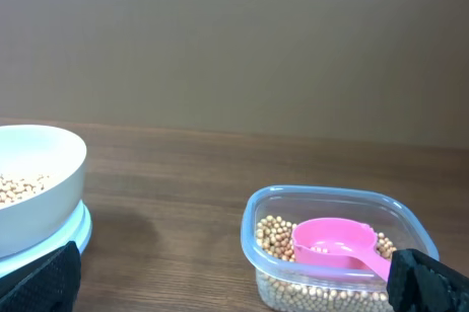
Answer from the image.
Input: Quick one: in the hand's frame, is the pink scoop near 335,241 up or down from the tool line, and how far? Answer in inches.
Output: 5.9 inches down
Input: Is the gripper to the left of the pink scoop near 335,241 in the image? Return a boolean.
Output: True
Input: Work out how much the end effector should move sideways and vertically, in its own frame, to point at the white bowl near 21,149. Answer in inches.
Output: 9.7 inches left, 3.4 inches down
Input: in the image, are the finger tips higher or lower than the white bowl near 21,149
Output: Lower
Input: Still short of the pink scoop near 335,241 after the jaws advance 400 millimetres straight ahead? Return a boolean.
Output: False
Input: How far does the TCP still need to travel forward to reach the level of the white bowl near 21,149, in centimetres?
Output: About 25.7 centimetres
